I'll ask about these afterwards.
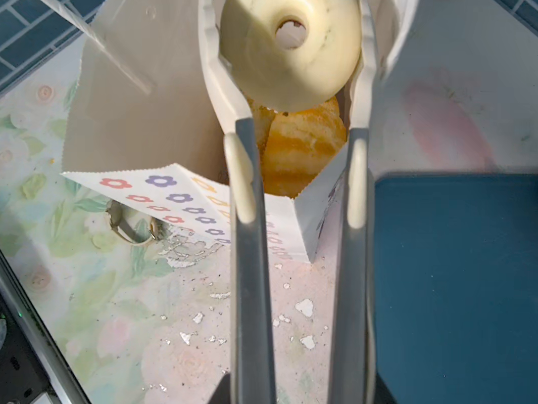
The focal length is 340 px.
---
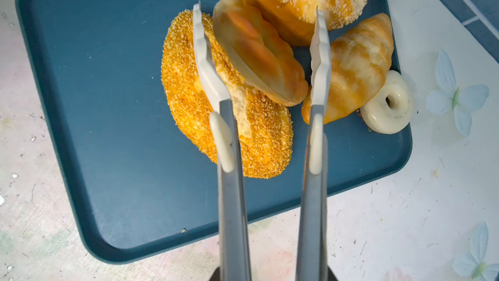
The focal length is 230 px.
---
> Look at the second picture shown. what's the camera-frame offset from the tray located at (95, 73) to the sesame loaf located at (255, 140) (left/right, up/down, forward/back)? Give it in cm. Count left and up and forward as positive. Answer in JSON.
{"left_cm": -15.8, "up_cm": -6.2, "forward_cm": -1.7}
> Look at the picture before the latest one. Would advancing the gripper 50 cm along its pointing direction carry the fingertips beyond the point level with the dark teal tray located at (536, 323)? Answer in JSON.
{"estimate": true}
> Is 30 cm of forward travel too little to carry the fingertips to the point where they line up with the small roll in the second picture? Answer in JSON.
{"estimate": false}
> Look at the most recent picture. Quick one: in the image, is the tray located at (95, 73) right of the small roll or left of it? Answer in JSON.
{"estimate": "left"}
